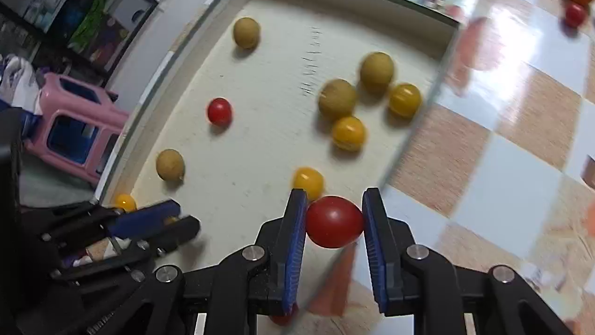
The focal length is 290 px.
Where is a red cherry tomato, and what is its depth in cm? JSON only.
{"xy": [335, 221], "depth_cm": 11.2}
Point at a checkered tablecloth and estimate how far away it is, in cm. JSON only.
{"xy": [504, 181], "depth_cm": 16.5}
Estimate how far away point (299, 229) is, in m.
0.095
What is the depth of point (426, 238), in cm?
16.8
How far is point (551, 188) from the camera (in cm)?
15.3
